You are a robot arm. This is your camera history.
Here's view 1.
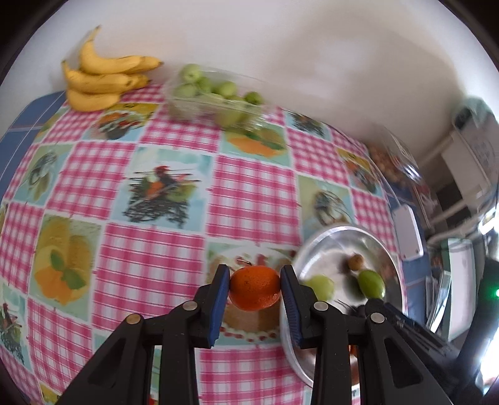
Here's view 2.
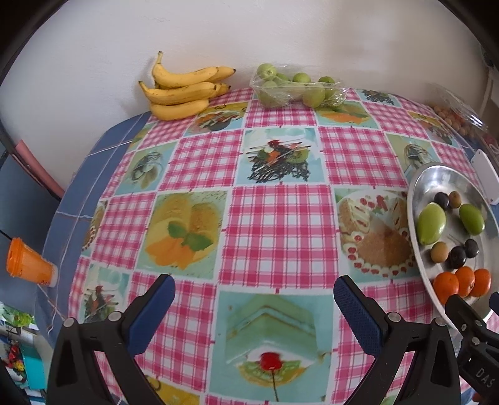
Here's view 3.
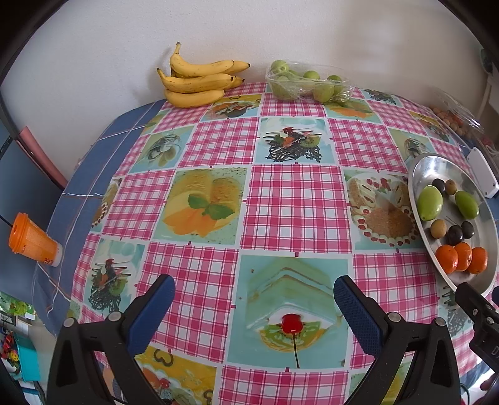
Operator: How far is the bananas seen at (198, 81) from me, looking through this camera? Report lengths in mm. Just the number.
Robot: 345
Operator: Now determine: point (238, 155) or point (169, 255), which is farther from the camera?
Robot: point (238, 155)
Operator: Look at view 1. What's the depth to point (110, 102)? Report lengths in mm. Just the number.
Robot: 232
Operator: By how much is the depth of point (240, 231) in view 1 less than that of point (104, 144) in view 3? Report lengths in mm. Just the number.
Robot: 193
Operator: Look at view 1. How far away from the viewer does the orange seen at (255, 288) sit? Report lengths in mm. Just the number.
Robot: 105
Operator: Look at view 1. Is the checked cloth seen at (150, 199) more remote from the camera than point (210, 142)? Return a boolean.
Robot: False
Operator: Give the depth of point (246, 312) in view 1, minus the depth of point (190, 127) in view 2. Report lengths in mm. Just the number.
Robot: -149
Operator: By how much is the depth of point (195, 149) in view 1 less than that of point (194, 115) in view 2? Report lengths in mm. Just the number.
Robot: 119
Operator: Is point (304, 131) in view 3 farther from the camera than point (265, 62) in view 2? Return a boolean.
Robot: False
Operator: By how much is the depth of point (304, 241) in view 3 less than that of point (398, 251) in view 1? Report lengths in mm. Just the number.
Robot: 113
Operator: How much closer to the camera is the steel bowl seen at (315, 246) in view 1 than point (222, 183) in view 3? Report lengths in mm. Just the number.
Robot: 36
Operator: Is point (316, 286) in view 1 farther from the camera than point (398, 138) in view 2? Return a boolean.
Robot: False
